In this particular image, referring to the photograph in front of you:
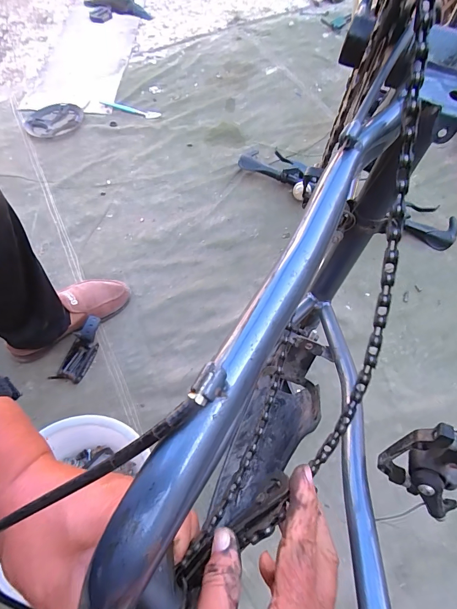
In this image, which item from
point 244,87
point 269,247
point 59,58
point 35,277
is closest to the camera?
point 35,277

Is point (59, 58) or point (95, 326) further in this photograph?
point (59, 58)

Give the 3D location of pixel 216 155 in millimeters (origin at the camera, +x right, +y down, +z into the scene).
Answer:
(-34, -425, 959)

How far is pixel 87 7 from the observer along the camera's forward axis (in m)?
1.38

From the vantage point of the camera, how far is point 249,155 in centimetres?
91.1

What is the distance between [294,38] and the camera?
1.13 m

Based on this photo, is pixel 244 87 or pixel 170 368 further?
pixel 244 87

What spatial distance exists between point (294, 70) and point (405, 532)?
4.087 feet

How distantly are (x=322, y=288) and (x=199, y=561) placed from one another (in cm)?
29.5

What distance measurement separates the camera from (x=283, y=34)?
116.5cm

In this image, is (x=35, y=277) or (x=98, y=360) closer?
(x=35, y=277)

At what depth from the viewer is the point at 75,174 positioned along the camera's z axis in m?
0.91

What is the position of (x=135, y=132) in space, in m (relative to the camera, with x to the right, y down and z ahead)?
(-0.278, -0.513, 1.009)

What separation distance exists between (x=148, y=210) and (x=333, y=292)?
0.62m

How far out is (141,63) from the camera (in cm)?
118.5

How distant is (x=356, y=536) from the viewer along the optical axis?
23.1cm

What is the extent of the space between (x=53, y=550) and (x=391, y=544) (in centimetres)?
57.4

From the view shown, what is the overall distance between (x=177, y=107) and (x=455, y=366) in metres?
1.04

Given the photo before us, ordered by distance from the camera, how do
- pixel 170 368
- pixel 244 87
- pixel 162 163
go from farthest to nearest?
1. pixel 244 87
2. pixel 162 163
3. pixel 170 368

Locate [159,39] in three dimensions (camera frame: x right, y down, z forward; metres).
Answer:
(-0.252, -0.964, 1.229)

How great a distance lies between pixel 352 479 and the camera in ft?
0.83

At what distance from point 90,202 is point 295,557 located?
2.978 feet

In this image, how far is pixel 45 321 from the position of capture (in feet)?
1.83
